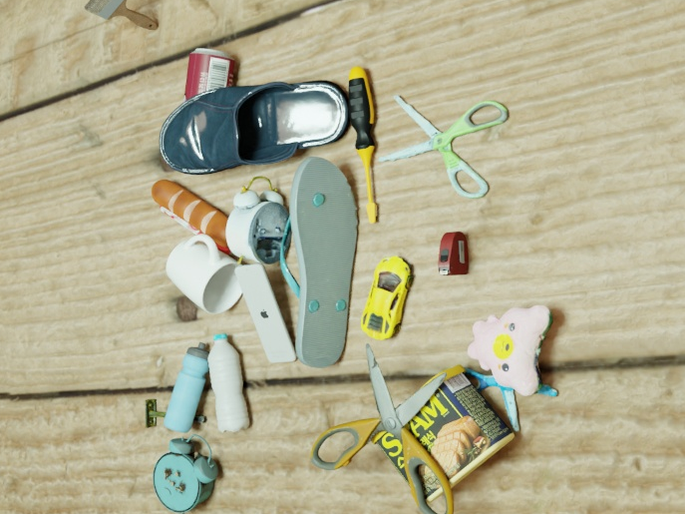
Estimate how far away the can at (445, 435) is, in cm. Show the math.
Edges: (397, 469), (484, 399)
Physical size across the line of sight ≈ 13.2 cm
Size in the image = sqrt((484 - 397)^2 + (469 - 399)^2) = 112 px
Focal length ≈ 910 px
Depth = focal length * physical size / size in the image = 910 * 13.2 / 112 = 107.2 cm
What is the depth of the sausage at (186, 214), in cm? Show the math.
Edges: (151, 186), (225, 235)
Physical size across the line of sight ≈ 12.5 cm
Size in the image = sqrt((225 - 151)^2 + (235 - 186)^2) = 89 px
Depth = focal length * physical size / size in the image = 910 * 12.5 / 89 = 127.8 cm
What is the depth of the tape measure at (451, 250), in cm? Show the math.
Edges: (453, 232), (453, 275)
Physical size across the line of sight ≈ 5.0 cm
Size in the image = 275 - 232 = 43 px
Depth = focal length * physical size / size in the image = 910 * 5.0 / 43 = 105.8 cm
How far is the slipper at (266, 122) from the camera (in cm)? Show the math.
Edges: (159, 140), (348, 108)
Physical size across the line of sight ≈ 24.7 cm
Size in the image = sqrt((348 - 159)^2 + (140 - 108)^2) = 192 px
Depth = focal length * physical size / size in the image = 910 * 24.7 / 192 = 117.1 cm
